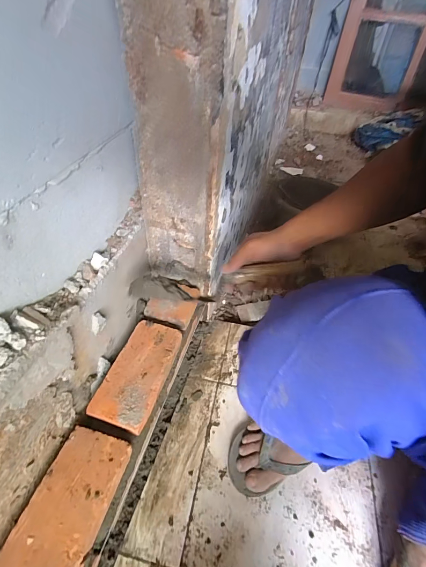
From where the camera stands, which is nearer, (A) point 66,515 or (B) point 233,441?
(A) point 66,515

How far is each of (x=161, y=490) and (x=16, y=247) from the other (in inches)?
17.67

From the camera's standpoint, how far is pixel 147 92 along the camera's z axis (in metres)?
0.422

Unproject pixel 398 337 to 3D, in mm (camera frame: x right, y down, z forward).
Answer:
(132, 39, 217)

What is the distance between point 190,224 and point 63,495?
44.6 cm

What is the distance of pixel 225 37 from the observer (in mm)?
369

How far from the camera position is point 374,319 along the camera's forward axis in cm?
22.1

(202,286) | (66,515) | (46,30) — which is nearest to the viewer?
(46,30)

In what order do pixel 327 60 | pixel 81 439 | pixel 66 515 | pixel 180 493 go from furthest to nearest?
pixel 327 60, pixel 180 493, pixel 81 439, pixel 66 515

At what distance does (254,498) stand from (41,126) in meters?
0.622

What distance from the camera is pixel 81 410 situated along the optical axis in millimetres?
498

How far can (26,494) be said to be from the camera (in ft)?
1.328

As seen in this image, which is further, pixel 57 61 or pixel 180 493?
pixel 180 493

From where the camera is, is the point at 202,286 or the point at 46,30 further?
the point at 202,286

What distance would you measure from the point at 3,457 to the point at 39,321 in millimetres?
161

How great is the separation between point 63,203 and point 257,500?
1.817 ft

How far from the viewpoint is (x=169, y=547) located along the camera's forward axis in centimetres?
46.7

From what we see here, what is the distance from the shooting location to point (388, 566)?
1.503 ft

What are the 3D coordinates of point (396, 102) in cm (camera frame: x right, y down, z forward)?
(104.3, -103.1, 173.1)

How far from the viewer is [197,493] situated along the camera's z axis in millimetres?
515

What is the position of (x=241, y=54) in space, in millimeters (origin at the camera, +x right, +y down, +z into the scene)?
(41, -333, 442)

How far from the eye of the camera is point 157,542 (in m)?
0.470

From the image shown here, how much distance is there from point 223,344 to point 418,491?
16.53 inches
